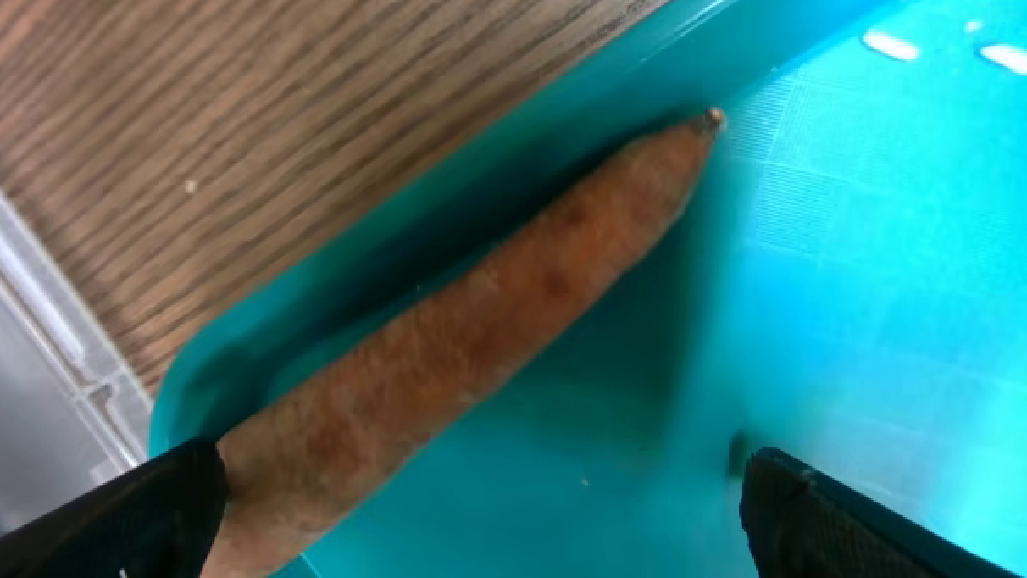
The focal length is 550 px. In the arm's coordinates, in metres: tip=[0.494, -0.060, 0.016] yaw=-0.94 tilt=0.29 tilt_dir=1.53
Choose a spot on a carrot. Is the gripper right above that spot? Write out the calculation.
Carrot: pixel (312, 453)
Where the gripper would land: (500, 422)
Offset right in the image ≈ -0.027 m
Offset up in the image ≈ 0.004 m
Image right, in the arm's axes = (cos(yaw), sin(yaw)) = (cos(-0.94), sin(-0.94)) = (0.590, -0.808)
Image up, in the arm's axes = (-sin(yaw), cos(yaw)) = (0.808, 0.590)
Move = offset right · image right + offset up · image up = -0.027 · (0.590, -0.808) + 0.004 · (0.808, 0.590) = (-0.013, 0.024) m
Target = tip + move = (0.494, -0.060) + (-0.013, 0.024) = (0.481, -0.036) m
Distance to move = √((-0.013)² + 0.024²) = 0.027 m
Lined up (within 0.02 m)? 0.027 ≥ 0.02, so no
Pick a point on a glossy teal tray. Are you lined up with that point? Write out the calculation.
Glossy teal tray: pixel (810, 326)
Where the gripper would land: (500, 422)
Offset right in the image ≈ 0.053 m
Offset up in the image ≈ 0.025 m
Image right, in the arm's axes = (cos(yaw), sin(yaw)) = (cos(-0.94), sin(-0.94)) = (0.590, -0.808)
Image up, in the arm's axes = (-sin(yaw), cos(yaw)) = (0.808, 0.590)
Move = offset right · image right + offset up · image up = 0.053 · (0.590, -0.808) + 0.025 · (0.808, 0.590) = (0.051, -0.028) m
Target = tip + move = (0.494, -0.060) + (0.051, -0.028) = (0.545, -0.088) m
Distance to move = √(0.051² + (-0.028)²) = 0.058 m
Lined up (within 0.02 m)? 0.058 ≥ 0.02, so no
